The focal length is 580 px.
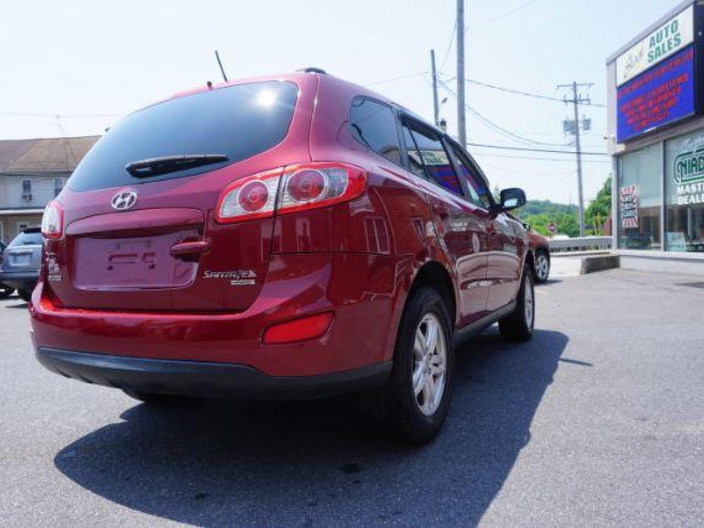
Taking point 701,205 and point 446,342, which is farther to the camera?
point 701,205

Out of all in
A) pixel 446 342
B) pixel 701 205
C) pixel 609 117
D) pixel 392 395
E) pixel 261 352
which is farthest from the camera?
pixel 609 117

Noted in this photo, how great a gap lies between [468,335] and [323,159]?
1.81 metres

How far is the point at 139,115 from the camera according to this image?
120 inches

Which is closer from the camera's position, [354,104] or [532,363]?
[354,104]

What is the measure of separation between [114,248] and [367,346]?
1165mm

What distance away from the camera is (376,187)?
98.1 inches

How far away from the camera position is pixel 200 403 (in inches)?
146

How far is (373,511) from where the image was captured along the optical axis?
221 cm

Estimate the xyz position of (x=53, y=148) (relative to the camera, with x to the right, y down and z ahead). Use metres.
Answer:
(-18.40, -7.13, 35.18)

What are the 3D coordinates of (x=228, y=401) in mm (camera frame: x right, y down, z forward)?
(-799, 890, 3724)

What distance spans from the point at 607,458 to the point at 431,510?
101cm

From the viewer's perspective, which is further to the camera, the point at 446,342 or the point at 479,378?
the point at 479,378

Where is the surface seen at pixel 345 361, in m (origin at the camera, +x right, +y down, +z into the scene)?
(-0.03, 0.38, 2.27)

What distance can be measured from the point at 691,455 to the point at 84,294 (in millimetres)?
2885

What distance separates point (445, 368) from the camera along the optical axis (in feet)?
10.1

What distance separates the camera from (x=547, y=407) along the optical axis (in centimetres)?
352

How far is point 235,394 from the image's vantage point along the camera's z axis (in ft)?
7.23

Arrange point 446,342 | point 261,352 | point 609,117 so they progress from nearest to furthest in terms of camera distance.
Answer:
point 261,352 < point 446,342 < point 609,117

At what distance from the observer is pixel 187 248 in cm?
227

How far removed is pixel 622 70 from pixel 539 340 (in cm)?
1213

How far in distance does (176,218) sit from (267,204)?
392 millimetres

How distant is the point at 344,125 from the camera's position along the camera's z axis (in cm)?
263
